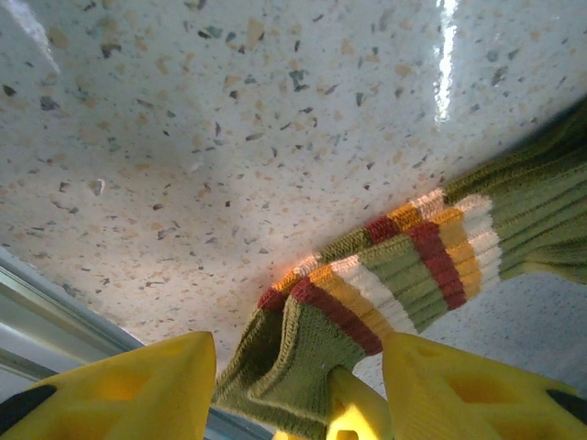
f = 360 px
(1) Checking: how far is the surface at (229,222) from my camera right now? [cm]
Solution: around 10.8 centimetres
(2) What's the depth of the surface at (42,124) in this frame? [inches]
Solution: around 2.9 inches
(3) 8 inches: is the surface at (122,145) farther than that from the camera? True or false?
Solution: false
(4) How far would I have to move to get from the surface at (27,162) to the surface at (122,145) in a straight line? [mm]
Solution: around 21 millimetres
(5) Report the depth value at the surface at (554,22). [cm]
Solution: around 9.0 centimetres
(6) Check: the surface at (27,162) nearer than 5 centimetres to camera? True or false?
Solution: false
